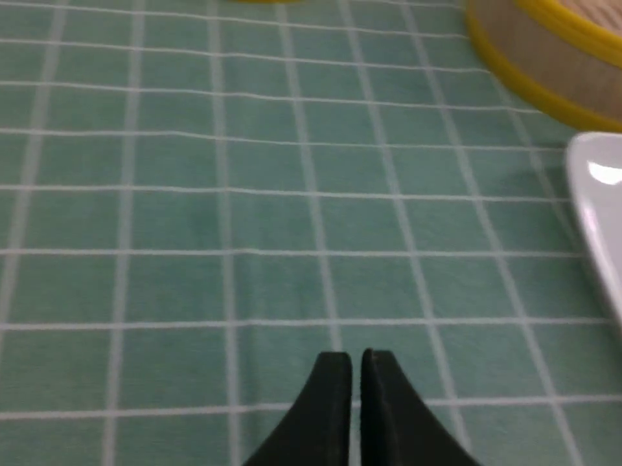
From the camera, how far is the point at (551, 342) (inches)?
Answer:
about 10.5 inches
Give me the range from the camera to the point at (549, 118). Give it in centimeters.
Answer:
about 37.6 centimeters
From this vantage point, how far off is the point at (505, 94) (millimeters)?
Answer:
about 384 millimeters
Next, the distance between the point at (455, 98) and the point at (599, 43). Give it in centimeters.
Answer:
about 8.7 centimeters
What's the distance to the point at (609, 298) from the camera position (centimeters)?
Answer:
about 27.7 centimeters
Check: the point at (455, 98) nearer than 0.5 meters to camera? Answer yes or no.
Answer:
yes
